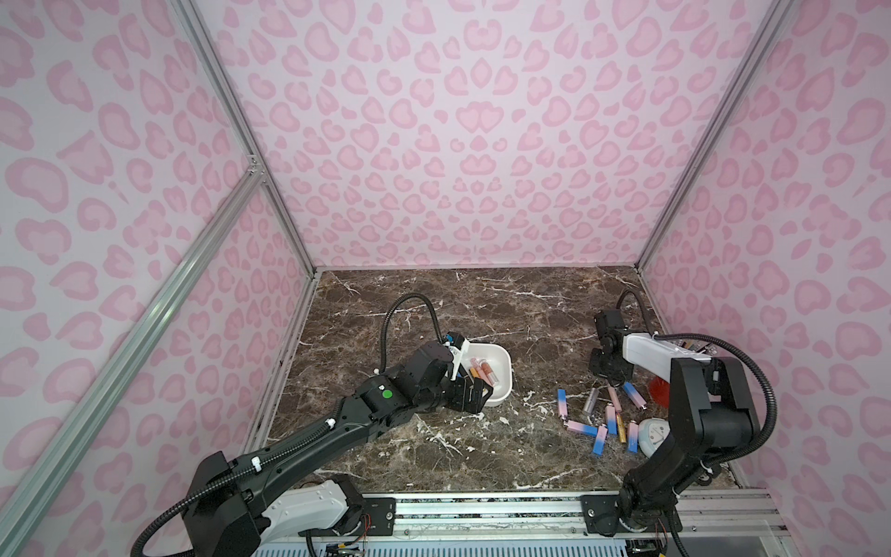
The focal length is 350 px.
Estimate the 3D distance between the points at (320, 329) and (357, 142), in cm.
55.9
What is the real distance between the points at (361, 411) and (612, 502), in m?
0.610
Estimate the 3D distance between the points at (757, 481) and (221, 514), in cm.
107.0
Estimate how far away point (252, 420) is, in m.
0.942
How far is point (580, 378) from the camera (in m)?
0.969
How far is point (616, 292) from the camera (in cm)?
117.1
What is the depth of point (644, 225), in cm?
115.1
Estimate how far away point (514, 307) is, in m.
1.132
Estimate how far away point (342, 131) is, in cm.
91.6
